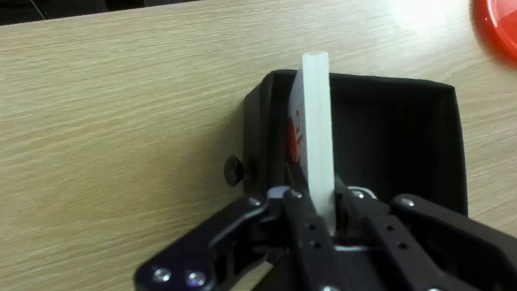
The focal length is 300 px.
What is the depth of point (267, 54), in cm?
27.3
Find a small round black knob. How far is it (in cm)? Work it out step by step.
Location: (234, 170)
Opposite edges: (234, 155), (234, 186)
Span in the image = 186 - 155 = 31 px
Actual span ~ 2.3 cm
Depth = focal length * actual span / span in the image = 300 * 2.3 / 31 = 22.3 cm
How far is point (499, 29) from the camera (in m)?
0.345
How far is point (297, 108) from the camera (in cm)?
16.5
